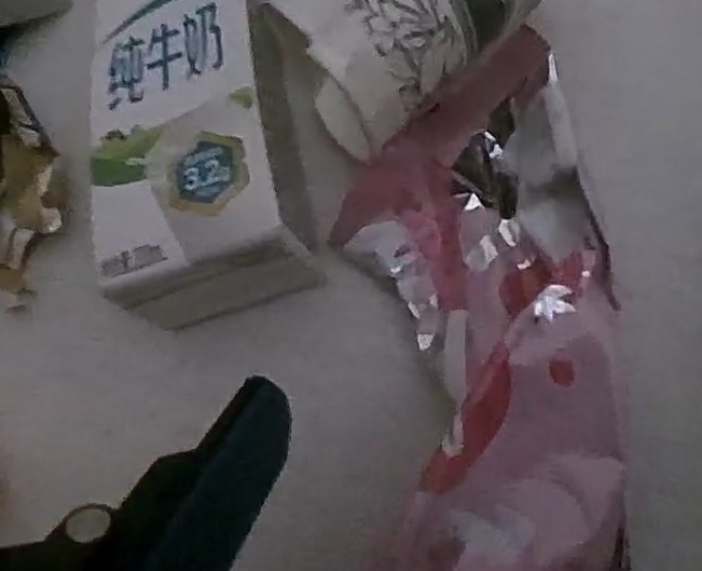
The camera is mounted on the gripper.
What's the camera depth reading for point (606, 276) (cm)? Close to 13.3cm.
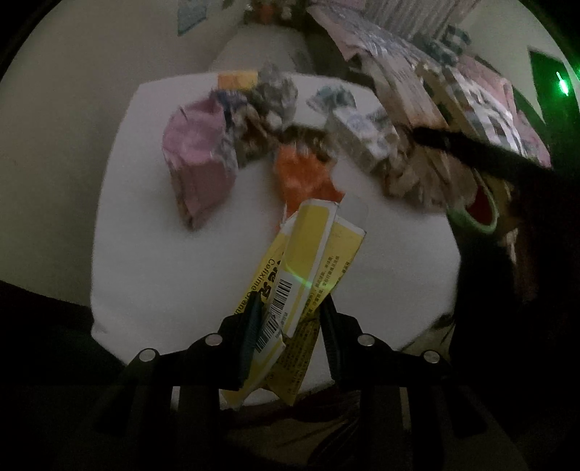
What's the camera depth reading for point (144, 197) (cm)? Close to 21.7cm.
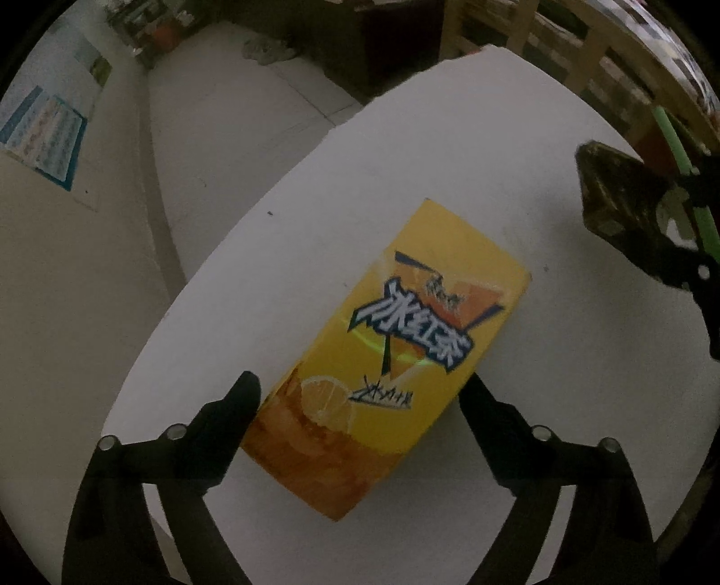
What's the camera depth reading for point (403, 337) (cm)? Close to 10.3cm.
